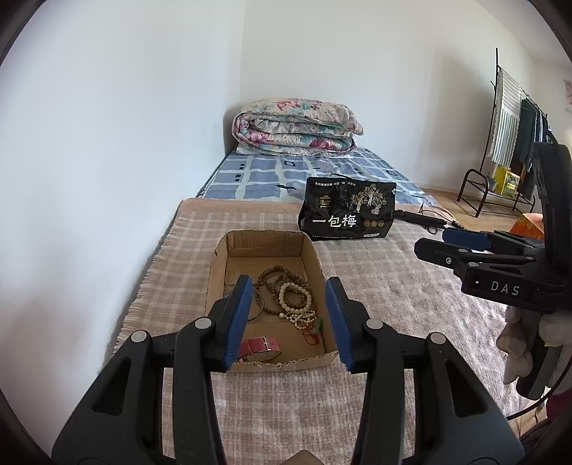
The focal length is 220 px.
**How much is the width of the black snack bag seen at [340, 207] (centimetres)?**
14.5

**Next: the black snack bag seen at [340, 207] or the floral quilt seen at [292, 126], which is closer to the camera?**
black snack bag

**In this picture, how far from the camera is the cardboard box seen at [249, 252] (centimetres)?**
44.3

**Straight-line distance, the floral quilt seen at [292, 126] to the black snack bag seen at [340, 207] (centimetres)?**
81.1

